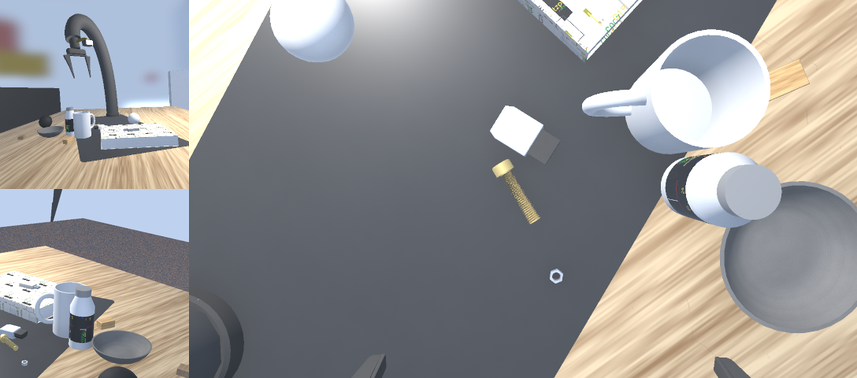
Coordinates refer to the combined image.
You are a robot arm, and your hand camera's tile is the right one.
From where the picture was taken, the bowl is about 373 millimetres away.
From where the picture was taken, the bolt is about 372 millimetres away.
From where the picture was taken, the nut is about 380 millimetres away.
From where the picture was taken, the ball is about 336 millimetres away.
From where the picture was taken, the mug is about 372 millimetres away.
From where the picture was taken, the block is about 357 millimetres away.
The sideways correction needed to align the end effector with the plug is 5 millimetres left.
